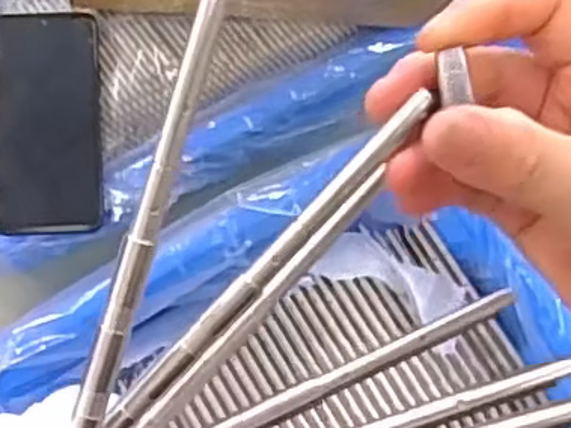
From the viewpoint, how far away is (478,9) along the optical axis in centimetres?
24.3

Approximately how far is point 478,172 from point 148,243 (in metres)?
0.088

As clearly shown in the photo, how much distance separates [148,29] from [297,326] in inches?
9.97

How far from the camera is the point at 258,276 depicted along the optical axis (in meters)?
0.249

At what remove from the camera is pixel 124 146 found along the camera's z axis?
0.621m

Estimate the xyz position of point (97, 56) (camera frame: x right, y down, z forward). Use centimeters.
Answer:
(-13.8, -11.5, 61.5)

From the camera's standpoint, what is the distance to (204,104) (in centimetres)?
64.2

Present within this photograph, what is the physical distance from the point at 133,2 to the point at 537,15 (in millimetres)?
431

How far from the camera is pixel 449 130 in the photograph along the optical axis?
0.227 metres

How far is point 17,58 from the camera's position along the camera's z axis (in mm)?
603

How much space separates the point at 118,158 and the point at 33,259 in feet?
0.317

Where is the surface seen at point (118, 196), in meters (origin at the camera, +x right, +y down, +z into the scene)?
(-0.119, -0.012, 0.597)

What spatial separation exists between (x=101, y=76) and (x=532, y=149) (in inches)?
17.27

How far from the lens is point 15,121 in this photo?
59.3 centimetres

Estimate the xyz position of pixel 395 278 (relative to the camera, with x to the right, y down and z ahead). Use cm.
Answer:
(8.2, 5.0, 68.4)

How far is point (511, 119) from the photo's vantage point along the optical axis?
0.233 metres

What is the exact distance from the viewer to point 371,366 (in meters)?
0.290
